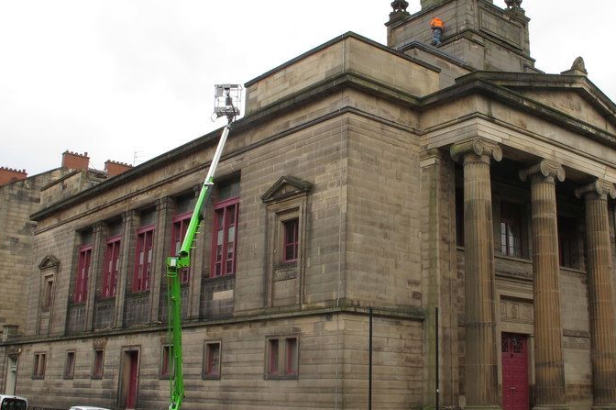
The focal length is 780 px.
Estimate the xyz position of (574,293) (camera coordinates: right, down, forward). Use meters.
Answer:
(11.48, 3.80, 33.23)

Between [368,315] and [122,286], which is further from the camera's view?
[122,286]

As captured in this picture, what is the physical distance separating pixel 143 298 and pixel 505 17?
2213 cm

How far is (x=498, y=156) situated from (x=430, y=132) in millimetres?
2744

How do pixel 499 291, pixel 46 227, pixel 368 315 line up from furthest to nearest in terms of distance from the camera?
1. pixel 46 227
2. pixel 499 291
3. pixel 368 315

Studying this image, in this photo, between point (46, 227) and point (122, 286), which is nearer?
point (122, 286)

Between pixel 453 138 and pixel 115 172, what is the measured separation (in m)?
35.6

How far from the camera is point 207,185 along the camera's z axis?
924 inches

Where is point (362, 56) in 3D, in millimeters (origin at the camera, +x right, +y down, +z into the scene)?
(1922, -5241, 27263)

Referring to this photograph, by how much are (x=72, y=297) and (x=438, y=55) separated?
2418 cm

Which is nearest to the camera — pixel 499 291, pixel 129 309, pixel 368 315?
pixel 368 315

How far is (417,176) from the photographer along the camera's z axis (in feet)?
90.6

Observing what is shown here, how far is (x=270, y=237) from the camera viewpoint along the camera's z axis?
28.4 meters

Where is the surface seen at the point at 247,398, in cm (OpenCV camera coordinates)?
(-205, 667, 2759)

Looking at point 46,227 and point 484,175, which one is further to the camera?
point 46,227

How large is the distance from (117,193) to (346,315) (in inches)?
802

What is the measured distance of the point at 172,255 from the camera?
119 feet

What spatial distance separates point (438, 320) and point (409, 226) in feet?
11.0

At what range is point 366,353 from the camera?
24.6 metres

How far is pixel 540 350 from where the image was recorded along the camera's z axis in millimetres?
26085

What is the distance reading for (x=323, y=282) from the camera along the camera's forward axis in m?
25.6

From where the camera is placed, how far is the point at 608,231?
3093 cm

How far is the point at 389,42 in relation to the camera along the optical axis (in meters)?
40.5
